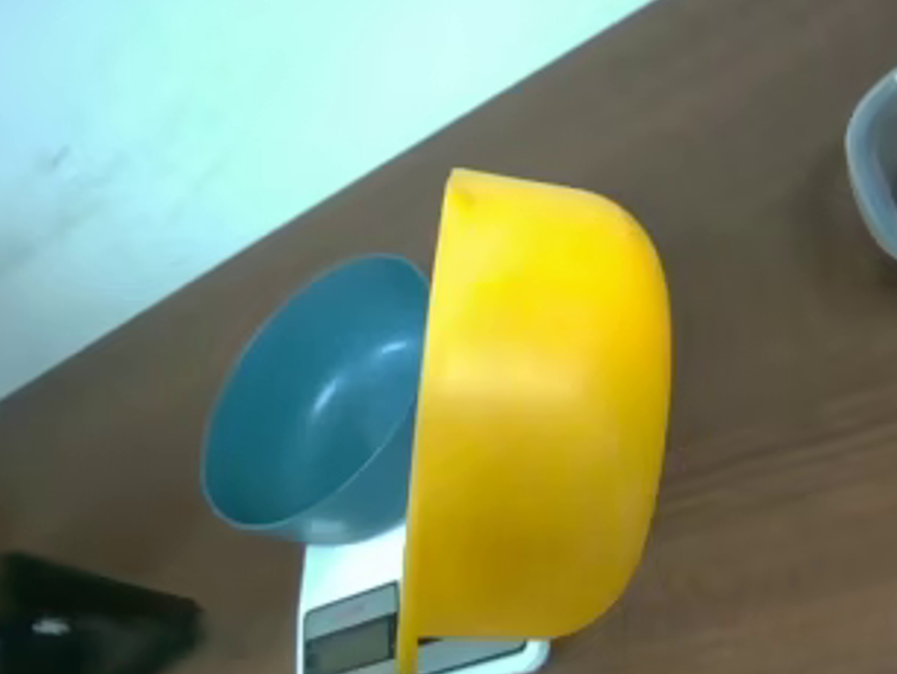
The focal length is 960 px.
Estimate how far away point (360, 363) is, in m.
0.588
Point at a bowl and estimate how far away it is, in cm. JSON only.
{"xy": [316, 407], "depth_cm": 59.0}
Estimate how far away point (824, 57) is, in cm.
55.5
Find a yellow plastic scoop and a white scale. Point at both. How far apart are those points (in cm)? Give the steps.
Yellow plastic scoop: pixel (542, 398), depth ≈ 9.5 cm
White scale: pixel (354, 575), depth ≈ 53.0 cm
Gap across the image ≈ 11.4 cm
Depth gap = 53.0 − 9.5 = 43.5 cm
Total distance = √(gap across the image² + depth gap²) = √(11.4² + 43.5²) = 45.0 cm
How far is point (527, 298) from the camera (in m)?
0.096
